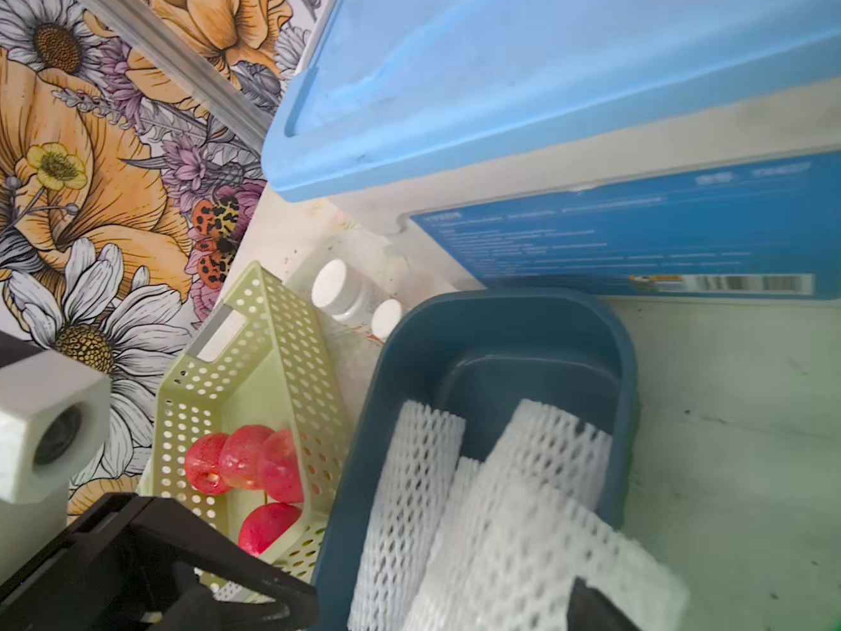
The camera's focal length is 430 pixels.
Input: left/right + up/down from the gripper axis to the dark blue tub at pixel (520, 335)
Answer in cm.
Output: Right 8.4 cm, then down 2.6 cm.
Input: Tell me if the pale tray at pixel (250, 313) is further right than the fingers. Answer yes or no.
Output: No.
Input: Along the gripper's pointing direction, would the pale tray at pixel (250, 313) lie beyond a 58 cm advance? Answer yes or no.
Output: No.
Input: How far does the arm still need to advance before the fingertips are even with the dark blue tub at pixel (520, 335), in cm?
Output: 20.5 cm.
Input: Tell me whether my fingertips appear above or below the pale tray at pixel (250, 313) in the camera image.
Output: Below.
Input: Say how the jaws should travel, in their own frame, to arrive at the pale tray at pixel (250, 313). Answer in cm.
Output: Left 16.6 cm, then down 8.2 cm, then forward 39.4 cm.
